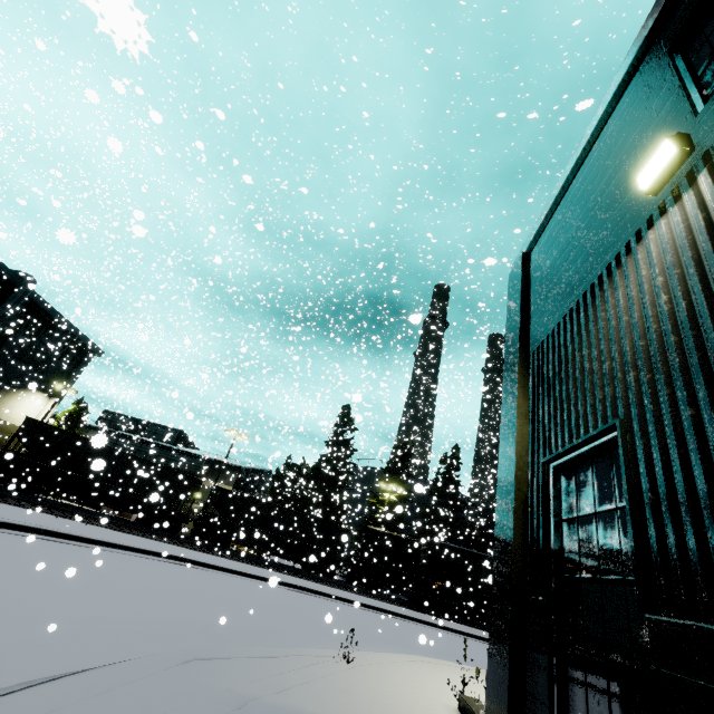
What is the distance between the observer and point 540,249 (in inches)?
267

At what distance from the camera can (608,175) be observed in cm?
473

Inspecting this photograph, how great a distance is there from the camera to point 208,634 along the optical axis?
6723mm

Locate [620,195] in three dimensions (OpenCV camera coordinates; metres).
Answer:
(3.18, -1.94, 4.30)

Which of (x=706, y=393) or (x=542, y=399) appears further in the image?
(x=542, y=399)

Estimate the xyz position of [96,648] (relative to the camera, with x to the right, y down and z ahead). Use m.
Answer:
(-3.39, 3.80, 4.64)

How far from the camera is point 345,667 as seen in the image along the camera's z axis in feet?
19.7

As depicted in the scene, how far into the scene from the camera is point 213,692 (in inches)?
146

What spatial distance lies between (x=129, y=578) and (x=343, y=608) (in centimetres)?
1108

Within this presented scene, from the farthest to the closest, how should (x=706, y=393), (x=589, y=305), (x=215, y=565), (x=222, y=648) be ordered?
1. (x=215, y=565)
2. (x=222, y=648)
3. (x=589, y=305)
4. (x=706, y=393)

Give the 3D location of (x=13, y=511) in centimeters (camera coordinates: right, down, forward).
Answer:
(-1336, 602, 1390)

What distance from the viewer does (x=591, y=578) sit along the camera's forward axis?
3.48 metres

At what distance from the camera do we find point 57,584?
23.1 ft

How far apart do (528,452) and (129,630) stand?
22.3 ft

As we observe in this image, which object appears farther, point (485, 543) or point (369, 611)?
point (485, 543)

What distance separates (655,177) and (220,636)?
9.58 meters

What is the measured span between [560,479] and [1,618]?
7477mm

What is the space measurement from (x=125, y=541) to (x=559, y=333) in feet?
59.1

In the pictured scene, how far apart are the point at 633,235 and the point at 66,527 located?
19.2m

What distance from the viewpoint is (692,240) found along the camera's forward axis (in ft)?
9.81

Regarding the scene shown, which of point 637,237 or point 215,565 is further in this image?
point 215,565

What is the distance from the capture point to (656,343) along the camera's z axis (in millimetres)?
3129

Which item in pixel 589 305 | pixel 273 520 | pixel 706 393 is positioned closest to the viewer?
pixel 706 393
